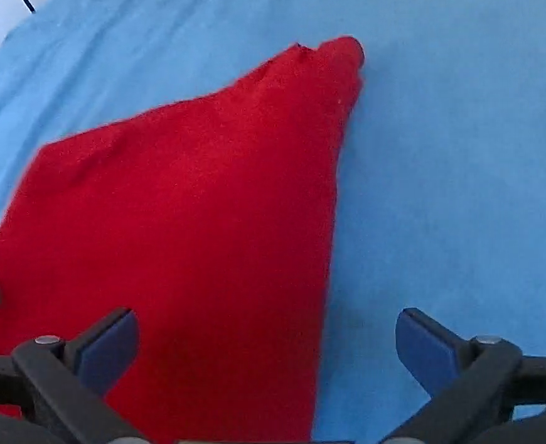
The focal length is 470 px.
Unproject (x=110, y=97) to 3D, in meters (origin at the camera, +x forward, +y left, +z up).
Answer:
(0.384, 0.143, 0.109)

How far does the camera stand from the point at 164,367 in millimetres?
160

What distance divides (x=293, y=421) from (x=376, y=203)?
0.360 feet

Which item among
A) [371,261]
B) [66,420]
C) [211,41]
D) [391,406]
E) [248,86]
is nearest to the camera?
[66,420]

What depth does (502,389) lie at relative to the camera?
0.076 m

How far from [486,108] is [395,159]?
0.059 metres

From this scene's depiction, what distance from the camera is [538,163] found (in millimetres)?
191

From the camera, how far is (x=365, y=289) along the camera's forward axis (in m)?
0.189

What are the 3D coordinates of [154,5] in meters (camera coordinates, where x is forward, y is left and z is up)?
(0.503, 0.140, 0.258)

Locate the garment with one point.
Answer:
(183,219)

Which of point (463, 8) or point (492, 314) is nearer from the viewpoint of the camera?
point (492, 314)

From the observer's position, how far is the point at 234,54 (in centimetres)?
35.0

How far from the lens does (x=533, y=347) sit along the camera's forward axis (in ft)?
0.481

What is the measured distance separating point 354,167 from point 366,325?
3.39 inches

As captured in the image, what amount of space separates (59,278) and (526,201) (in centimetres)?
22.1

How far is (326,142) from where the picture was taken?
0.751ft

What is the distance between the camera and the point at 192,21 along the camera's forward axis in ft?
1.399

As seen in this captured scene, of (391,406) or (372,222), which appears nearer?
(391,406)
